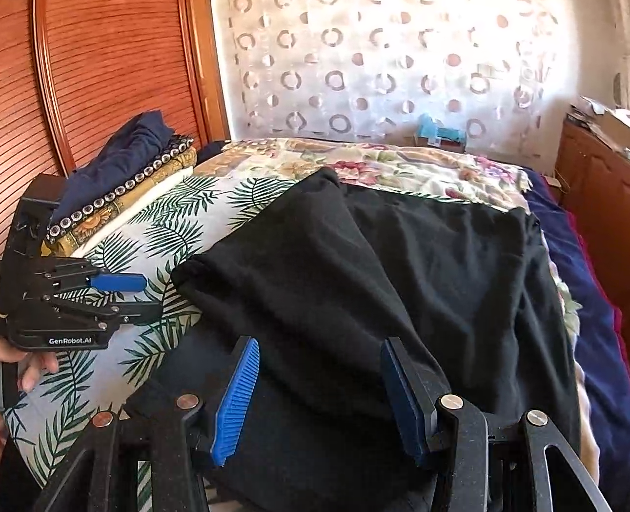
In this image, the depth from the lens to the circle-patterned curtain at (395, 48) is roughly 61.6 inches.
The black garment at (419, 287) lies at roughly 8.6 inches from the camera.
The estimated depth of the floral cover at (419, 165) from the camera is 44.1 inches.
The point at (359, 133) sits 79.0 inches from the camera.
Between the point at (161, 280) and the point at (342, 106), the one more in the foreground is the point at (161, 280).
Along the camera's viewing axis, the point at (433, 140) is 66.4 inches out.
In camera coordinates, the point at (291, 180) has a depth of 16.7 inches.
